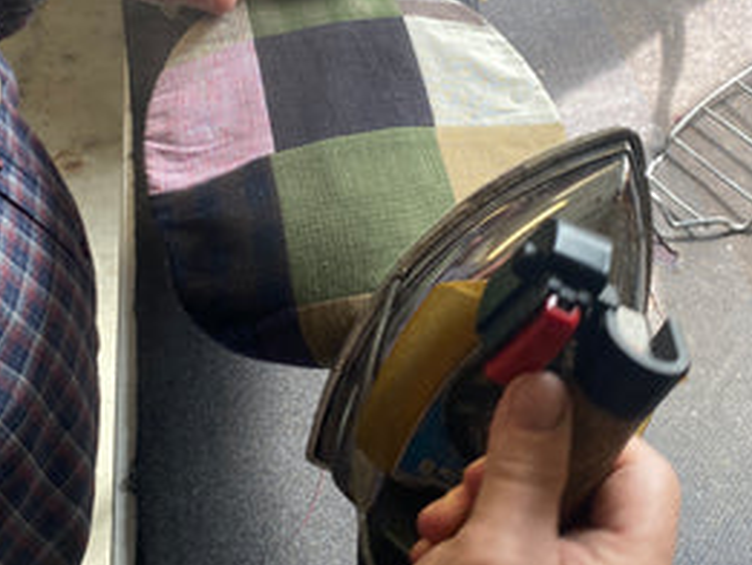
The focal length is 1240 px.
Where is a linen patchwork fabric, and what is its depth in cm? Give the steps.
Position in the image: (324, 148)
Edges: (177, 283), (476, 12)
Apparent size = sqrt((476 - 177)**2 + (283 - 12)**2) = 404 px
Actual size ~ 21.4 cm
Depth = focal length * actual size / apparent size = 1240 * 21.4 / 404 = 65.7 cm
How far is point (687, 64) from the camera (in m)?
0.88
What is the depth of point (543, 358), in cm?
44.8
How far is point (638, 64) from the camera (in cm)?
88.2
